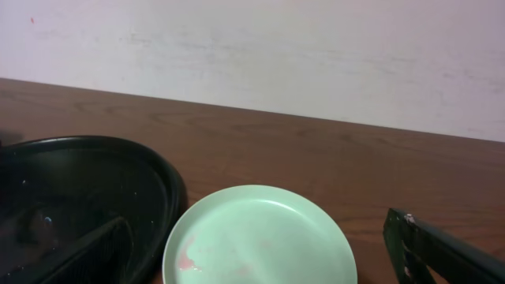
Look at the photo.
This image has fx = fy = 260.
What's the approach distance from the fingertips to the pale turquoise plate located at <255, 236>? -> 0.148 m
